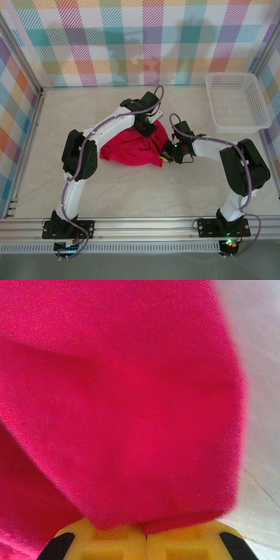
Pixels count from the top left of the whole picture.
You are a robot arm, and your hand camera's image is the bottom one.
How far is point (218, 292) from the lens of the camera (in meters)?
0.06

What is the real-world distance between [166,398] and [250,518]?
59mm

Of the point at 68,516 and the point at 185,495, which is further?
the point at 68,516

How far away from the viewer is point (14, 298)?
6.1 centimetres

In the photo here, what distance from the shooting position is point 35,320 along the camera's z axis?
62mm

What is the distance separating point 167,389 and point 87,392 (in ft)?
0.08

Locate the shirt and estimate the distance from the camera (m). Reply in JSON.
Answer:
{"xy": [110, 414], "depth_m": 0.069}

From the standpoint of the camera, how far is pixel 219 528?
64 mm

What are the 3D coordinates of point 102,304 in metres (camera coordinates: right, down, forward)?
(-0.010, -0.030, 0.059)

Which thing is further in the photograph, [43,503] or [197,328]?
[43,503]

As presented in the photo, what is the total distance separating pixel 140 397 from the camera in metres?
0.07

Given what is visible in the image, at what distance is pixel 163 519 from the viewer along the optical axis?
6.9 centimetres

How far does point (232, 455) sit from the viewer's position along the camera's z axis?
0.07m

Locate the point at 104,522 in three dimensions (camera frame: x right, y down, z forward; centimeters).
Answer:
(-1.1, 3.1, 7.0)

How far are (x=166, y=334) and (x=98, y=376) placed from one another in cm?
2.3

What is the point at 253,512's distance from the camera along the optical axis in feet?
0.28

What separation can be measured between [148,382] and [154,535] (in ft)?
0.14
